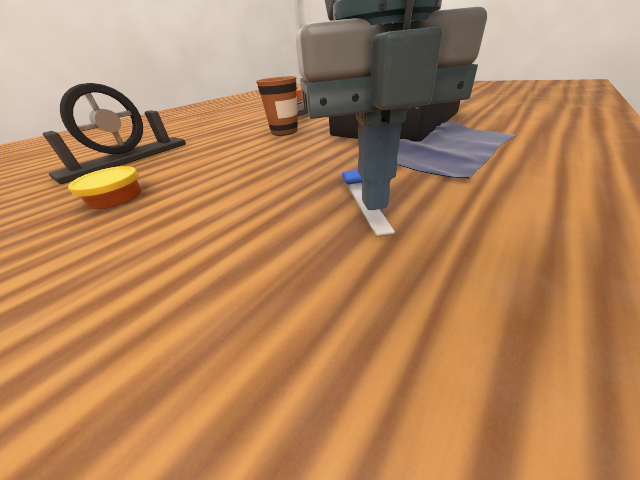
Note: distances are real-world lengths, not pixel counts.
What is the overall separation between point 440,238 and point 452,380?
122mm

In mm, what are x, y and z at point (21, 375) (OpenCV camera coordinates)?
(-177, 80, 148)

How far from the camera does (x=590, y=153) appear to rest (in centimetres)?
33.5

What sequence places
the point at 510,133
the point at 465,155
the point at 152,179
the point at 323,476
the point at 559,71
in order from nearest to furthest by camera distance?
the point at 323,476 → the point at 465,155 → the point at 152,179 → the point at 510,133 → the point at 559,71

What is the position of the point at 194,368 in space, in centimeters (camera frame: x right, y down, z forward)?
(-7.2, 7.4, 14.3)

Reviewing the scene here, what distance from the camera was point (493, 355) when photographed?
136 millimetres

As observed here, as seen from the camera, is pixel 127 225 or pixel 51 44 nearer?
pixel 127 225

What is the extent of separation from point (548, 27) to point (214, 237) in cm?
190.6

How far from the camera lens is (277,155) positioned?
0.429 m

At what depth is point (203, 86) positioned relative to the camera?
1522 mm

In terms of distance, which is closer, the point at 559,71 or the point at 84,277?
the point at 84,277

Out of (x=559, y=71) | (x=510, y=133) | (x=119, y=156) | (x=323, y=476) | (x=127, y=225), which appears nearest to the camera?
(x=323, y=476)

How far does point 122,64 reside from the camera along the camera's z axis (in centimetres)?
120.0

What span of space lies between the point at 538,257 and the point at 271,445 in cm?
22.0

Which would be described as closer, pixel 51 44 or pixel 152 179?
pixel 152 179

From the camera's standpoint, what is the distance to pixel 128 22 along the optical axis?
1.172 metres

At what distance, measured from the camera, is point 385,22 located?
136mm

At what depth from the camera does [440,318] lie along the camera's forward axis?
15.6 centimetres

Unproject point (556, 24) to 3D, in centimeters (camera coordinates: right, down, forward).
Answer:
(115.7, -105.4, 122.0)

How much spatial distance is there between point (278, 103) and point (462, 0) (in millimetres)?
1615

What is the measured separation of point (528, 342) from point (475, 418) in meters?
0.058

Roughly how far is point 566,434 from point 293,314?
5.58 inches

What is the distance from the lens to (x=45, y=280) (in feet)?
0.706
